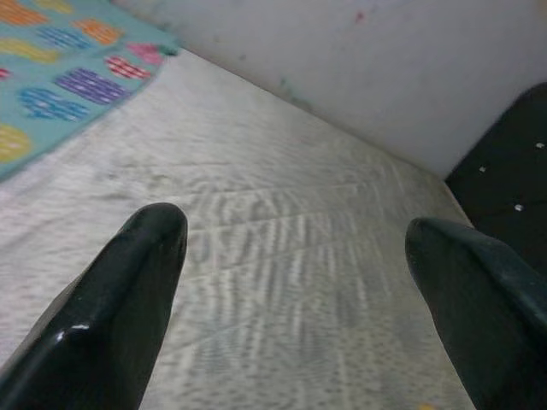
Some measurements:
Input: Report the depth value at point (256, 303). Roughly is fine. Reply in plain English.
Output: About 562 mm from the camera.
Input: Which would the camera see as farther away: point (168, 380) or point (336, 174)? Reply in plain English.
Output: That's point (336, 174).
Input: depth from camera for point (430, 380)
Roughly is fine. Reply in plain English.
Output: Roughly 610 mm from the viewpoint.
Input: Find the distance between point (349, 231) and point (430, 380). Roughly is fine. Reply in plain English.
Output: Estimated: 367 mm.
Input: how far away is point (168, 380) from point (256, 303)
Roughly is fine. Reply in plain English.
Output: Approximately 183 mm.
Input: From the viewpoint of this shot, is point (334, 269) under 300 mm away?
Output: No.
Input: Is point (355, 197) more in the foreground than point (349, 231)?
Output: No.
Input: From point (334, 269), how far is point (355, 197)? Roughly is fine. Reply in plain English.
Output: Roughly 354 mm.
